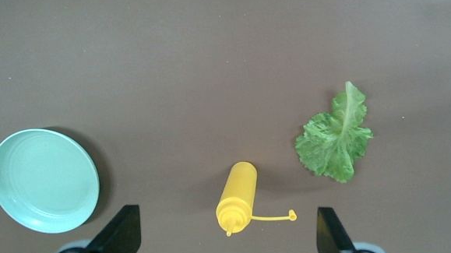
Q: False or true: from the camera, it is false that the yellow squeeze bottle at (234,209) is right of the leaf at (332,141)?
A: True
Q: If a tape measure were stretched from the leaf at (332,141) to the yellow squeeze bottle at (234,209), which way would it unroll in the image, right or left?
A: Left
